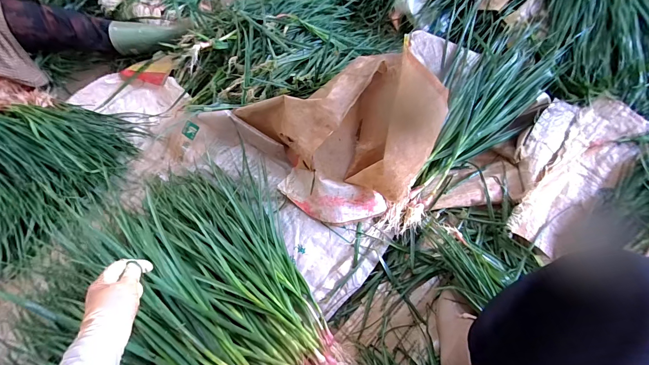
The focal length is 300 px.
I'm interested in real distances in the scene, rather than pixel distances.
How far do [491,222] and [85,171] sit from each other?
3.465 ft

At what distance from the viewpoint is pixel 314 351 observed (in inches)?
20.94

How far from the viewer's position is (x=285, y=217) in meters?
0.731

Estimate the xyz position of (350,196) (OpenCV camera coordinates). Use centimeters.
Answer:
(5.8, 3.3, 67.4)

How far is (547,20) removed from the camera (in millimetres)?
931

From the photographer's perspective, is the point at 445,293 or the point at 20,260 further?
the point at 20,260

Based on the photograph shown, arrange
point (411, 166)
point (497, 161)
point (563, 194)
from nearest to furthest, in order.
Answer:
point (411, 166)
point (563, 194)
point (497, 161)

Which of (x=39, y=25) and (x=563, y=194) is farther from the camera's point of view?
(x=39, y=25)

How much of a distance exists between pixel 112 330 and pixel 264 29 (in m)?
0.804

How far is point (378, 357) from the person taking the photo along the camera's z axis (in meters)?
0.594

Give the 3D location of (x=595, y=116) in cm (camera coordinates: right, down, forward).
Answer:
(76.4, -18.5, 84.6)

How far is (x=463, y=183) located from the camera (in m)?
0.784

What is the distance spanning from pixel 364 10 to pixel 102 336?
1285mm

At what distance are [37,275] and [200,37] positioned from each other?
0.769 m

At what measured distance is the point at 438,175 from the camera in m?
0.753

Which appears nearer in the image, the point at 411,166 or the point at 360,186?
the point at 411,166

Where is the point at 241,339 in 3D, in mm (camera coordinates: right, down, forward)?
(-147, 279, 532)

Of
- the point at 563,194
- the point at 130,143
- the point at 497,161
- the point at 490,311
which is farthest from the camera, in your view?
the point at 130,143

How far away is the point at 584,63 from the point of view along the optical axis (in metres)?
0.840

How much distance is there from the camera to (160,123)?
3.171ft

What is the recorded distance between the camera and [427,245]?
0.697m

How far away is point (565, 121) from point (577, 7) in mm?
350

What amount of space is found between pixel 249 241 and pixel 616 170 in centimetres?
96.2
